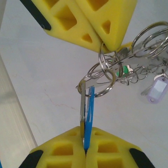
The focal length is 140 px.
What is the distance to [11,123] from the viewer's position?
0.582 m

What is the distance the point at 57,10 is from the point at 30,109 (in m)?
0.542

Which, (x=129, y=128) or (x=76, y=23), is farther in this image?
(x=129, y=128)

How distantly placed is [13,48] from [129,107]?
529 mm

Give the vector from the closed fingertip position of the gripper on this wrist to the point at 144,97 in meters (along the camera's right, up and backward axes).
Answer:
(0.103, 0.012, -0.143)

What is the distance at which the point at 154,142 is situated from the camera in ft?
0.779

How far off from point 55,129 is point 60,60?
22.4 centimetres

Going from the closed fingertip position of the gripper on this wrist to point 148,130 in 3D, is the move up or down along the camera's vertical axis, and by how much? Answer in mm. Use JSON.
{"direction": "down", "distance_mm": 47}

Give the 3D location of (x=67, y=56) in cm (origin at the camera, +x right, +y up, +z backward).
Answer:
(-4.4, 7.0, -35.6)

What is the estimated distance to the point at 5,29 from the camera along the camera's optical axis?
0.598 metres

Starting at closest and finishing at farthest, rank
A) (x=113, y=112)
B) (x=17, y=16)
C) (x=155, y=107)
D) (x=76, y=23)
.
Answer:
(x=76, y=23)
(x=155, y=107)
(x=113, y=112)
(x=17, y=16)

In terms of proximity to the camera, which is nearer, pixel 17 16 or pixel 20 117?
pixel 17 16

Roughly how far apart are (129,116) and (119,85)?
0.201 feet

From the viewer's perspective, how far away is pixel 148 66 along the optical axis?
215 millimetres

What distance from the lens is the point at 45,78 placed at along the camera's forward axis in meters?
0.440

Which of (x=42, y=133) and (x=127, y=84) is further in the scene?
(x=42, y=133)

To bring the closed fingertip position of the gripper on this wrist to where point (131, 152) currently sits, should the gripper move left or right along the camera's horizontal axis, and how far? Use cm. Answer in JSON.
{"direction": "right", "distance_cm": 1.9}

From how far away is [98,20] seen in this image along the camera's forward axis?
6.6 cm

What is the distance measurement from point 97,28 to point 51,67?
35.6 cm

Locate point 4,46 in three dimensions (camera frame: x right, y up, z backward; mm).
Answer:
(-370, 175, -635)

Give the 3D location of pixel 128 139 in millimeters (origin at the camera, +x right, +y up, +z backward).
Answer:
(88, -111, -272)

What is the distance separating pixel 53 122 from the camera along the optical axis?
1.484 feet

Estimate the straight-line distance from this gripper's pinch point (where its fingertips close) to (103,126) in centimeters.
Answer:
22.8

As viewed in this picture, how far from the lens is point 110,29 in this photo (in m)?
0.068

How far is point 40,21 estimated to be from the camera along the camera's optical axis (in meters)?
0.076

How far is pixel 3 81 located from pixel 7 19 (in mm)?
283

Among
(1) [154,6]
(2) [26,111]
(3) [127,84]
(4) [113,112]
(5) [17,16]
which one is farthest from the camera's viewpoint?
(2) [26,111]
